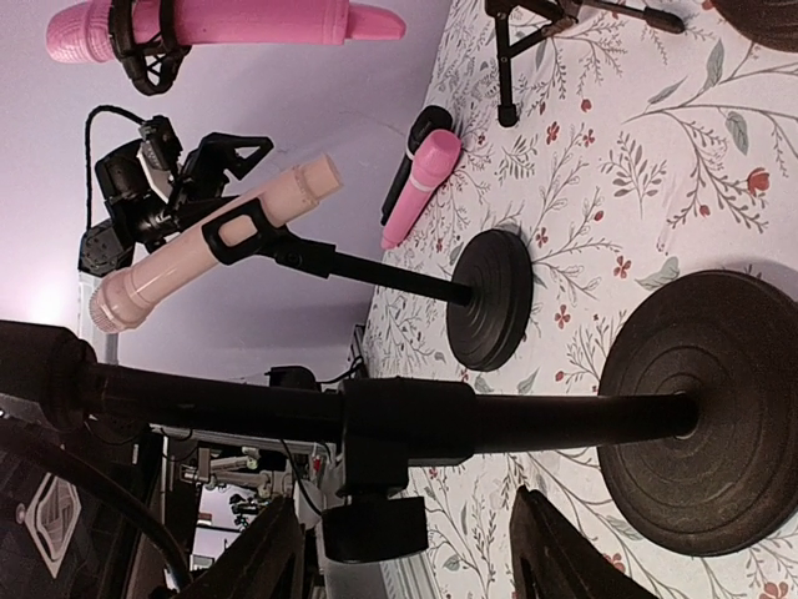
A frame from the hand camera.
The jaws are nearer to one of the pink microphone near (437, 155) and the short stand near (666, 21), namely the short stand.
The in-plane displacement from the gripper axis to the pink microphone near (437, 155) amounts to 3.9 cm to the right and 4.0 cm up.
